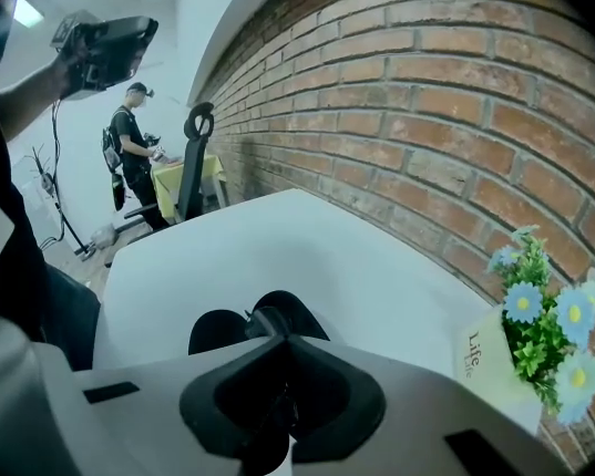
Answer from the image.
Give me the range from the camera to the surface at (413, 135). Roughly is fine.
around 10 inches
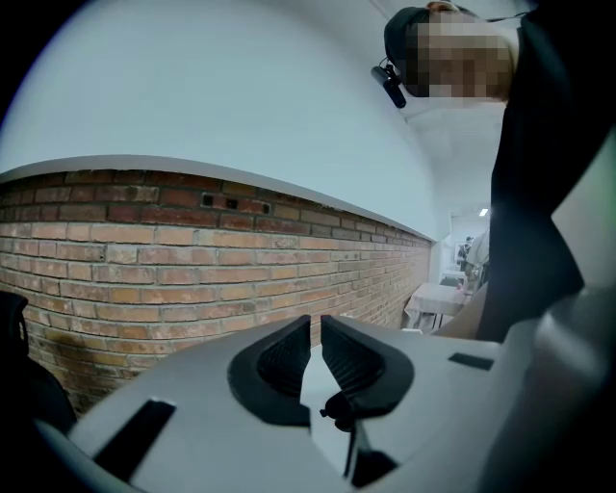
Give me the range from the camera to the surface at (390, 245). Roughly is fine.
around 44 inches
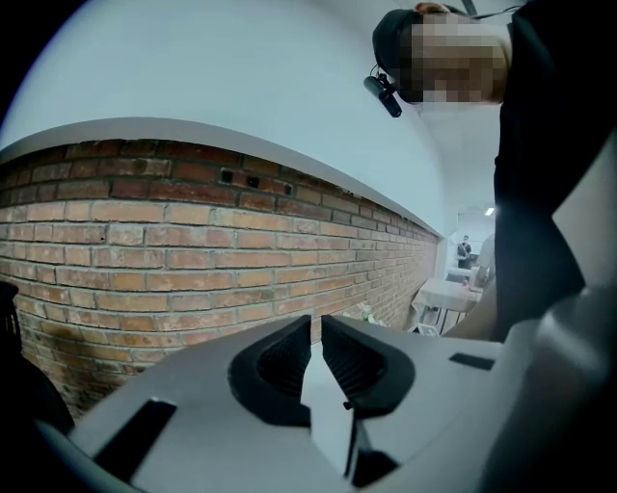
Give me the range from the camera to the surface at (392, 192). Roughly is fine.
around 25 inches
